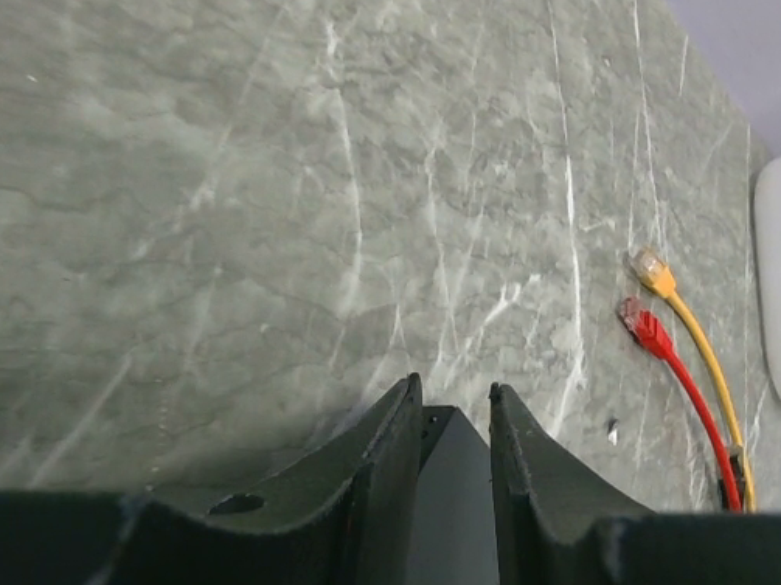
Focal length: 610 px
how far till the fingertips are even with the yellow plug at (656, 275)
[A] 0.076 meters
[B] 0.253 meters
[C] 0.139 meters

[C]

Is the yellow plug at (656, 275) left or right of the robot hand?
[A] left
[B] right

[B]

